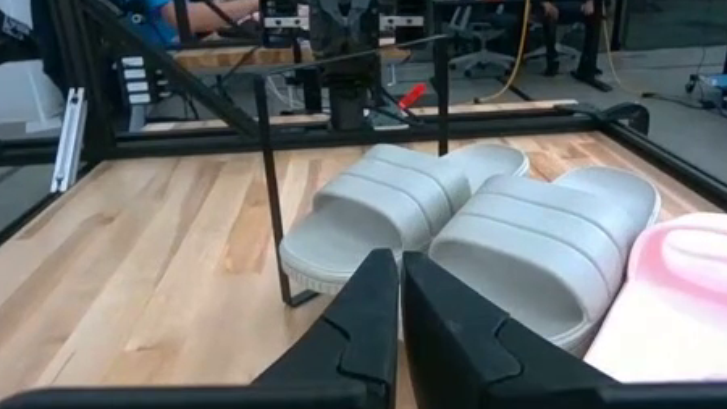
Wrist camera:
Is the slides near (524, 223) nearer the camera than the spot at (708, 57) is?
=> Yes.
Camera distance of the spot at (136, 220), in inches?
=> Approximately 22.5 inches.
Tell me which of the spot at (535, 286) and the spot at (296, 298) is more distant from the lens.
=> The spot at (296, 298).
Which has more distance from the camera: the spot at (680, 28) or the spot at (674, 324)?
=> The spot at (680, 28).
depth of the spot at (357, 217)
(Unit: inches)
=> Approximately 14.4 inches.
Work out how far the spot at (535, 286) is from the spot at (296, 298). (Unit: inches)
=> Approximately 7.9 inches.
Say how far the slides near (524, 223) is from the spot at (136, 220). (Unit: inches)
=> Approximately 17.1 inches.
